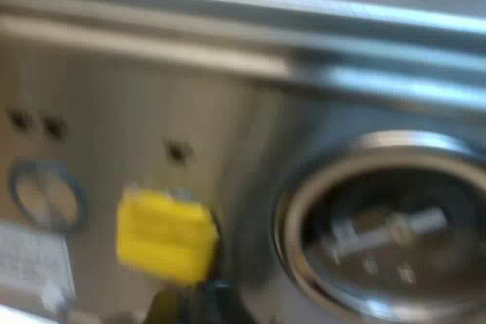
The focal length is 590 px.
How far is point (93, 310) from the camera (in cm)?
15.7
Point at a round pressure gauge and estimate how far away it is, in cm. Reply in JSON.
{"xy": [394, 236], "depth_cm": 11.6}
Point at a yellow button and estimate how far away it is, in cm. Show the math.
Location: (165, 229)
Edge pixels: (116, 221), (215, 253)
Size in pixels = sqrt((215 - 116)^2 + (253 - 221)^2) = 104 px
Physical size ≈ 2.3 cm
Distance from the camera = focal length * physical size / size in pixels = 590 * 2.3 / 104 = 13.0 cm
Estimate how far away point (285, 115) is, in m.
0.104
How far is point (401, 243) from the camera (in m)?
0.116
